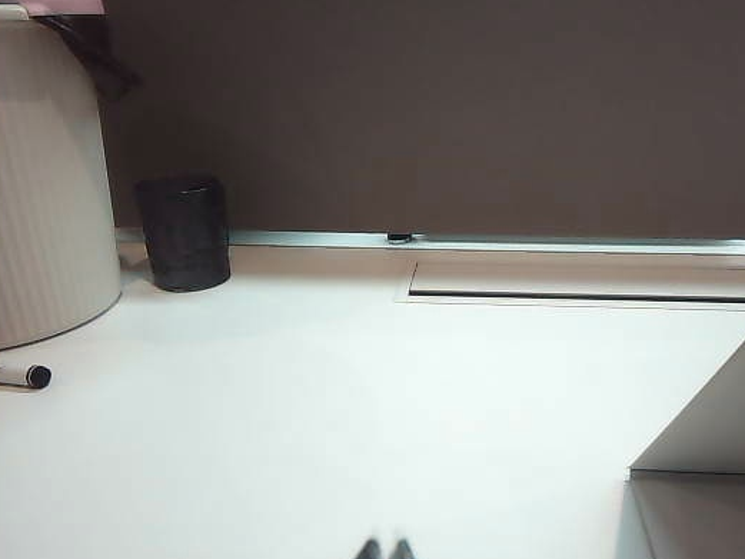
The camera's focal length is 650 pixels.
**Question:** What distance separates the dark cup near column 183, row 233 from the camera in m?
**Answer:** About 0.622 m.

**Question:** The length of the dark cup near column 183, row 233 is what in m?
**Answer:** About 0.111 m.

**Question:** what is distance of the ribbed white container near column 40, row 179 to the camera
Give it in m.
**Answer:** About 0.501 m.

